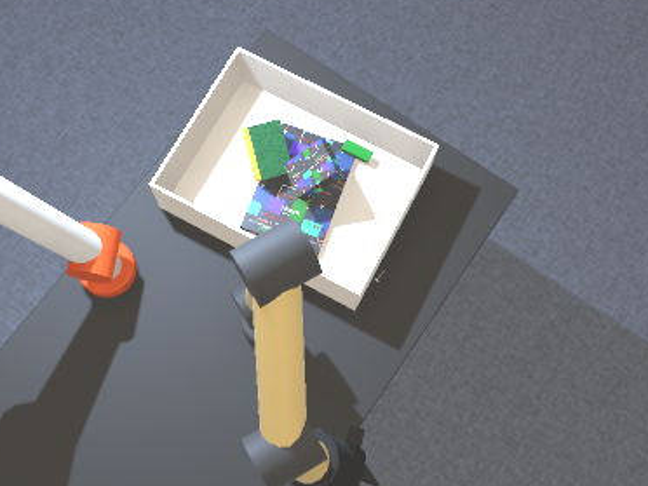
the spot at (375,169) camera depth ... 5.2 ft
which nearer the spot at (237,98) vs the spot at (518,307) ... the spot at (237,98)
Distance (the box at pixel (312,169), the sponge at pixel (267,148)) ... 0.3 ft
the spot at (237,354) depth from viewpoint ... 4.8 ft
the sponge at pixel (267,148) observed depth ... 4.9 ft
depth of the box at pixel (312,169) ... 4.8 ft
the spot at (222,180) / the spot at (518,307) distance ... 4.0 ft
the spot at (213,164) to the spot at (237,354) straight line ... 1.2 ft
